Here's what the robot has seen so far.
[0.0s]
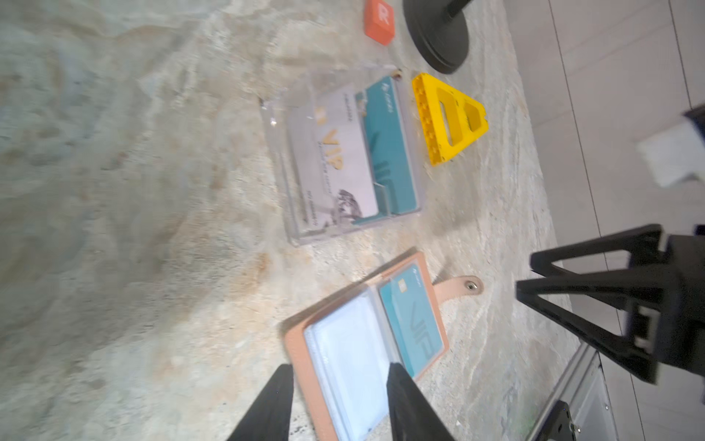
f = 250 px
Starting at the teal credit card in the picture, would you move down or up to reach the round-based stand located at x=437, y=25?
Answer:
Up
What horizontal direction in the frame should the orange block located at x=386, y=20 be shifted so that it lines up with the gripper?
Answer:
Left
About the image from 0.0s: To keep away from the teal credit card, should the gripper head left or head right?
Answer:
Left
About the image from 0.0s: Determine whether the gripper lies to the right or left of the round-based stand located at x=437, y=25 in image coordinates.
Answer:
Left
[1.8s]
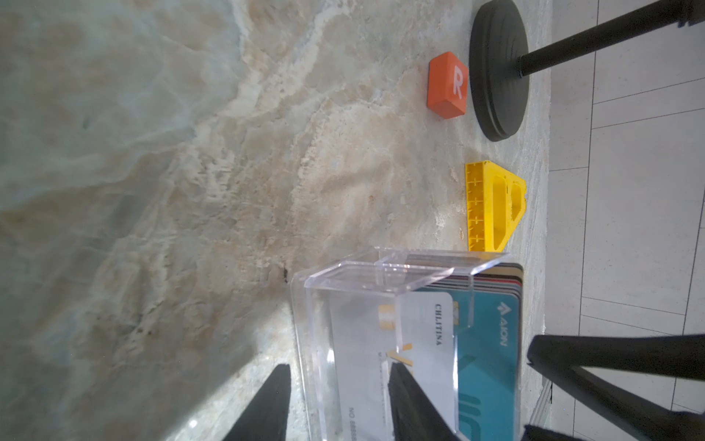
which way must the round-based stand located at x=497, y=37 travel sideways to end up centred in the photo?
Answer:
Left
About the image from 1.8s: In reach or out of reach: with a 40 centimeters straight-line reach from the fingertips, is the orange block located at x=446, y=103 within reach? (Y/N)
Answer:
Y
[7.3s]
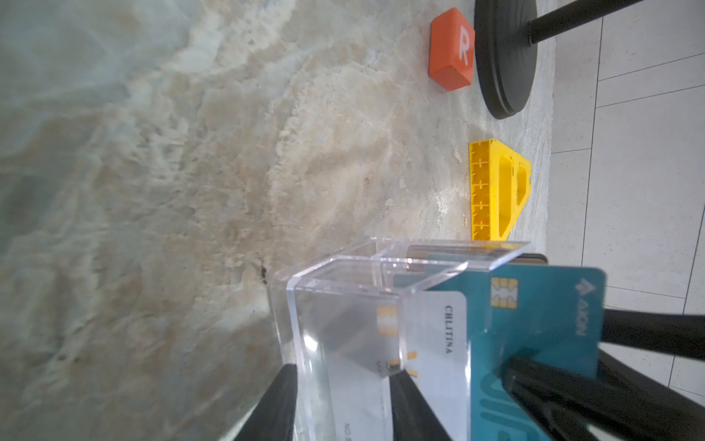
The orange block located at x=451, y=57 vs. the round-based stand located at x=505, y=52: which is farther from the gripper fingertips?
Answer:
The round-based stand
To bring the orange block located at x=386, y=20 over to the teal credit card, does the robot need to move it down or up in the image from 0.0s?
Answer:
Down
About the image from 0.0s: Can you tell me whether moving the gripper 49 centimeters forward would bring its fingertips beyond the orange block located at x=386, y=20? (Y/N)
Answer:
Y
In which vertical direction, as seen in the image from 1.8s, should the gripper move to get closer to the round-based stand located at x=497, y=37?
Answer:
Up
